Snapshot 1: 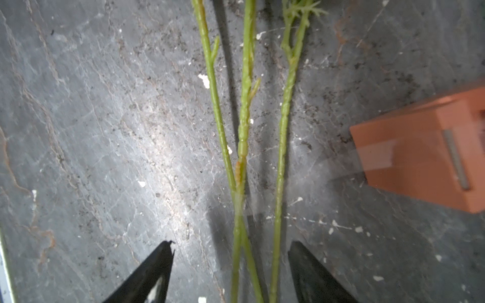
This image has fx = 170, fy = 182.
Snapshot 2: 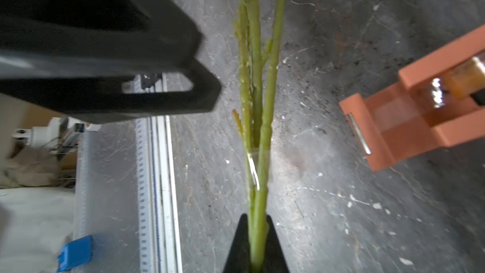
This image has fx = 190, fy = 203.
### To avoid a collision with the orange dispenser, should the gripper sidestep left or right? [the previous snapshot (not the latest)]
left

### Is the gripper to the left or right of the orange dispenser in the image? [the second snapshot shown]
left

